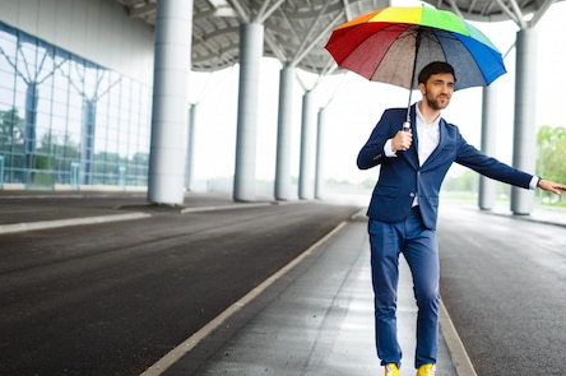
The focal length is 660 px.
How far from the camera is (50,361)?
4.76m

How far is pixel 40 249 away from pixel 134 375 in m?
7.74

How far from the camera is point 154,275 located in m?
9.04

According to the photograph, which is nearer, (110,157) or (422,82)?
(422,82)

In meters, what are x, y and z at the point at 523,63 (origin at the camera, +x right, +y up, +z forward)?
(13.32, 6.93, 35.91)

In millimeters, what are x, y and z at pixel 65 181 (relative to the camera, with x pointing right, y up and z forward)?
(-15595, 466, 47441)

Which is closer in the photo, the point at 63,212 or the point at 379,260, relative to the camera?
the point at 379,260

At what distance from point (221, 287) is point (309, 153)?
189 feet

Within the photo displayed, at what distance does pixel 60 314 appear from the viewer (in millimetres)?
6362

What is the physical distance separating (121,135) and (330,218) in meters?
33.7

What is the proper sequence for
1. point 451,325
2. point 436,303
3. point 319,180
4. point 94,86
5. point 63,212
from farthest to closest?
point 319,180, point 94,86, point 63,212, point 451,325, point 436,303

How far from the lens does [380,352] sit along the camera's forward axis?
4.12 m

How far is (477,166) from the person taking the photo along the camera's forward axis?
172 inches

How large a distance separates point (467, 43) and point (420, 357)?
2.11 m

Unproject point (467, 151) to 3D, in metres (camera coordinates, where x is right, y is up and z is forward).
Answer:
(1.23, 0.25, 4.33)

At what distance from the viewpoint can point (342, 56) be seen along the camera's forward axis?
476 centimetres

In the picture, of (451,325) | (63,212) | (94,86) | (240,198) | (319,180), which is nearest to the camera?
(451,325)

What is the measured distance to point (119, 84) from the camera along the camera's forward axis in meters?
54.5

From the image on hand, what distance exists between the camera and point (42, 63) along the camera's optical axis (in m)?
43.0

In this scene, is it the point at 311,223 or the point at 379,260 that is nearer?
the point at 379,260

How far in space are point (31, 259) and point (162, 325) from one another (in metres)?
4.95

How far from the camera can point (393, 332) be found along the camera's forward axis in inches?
163

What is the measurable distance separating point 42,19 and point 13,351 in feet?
137
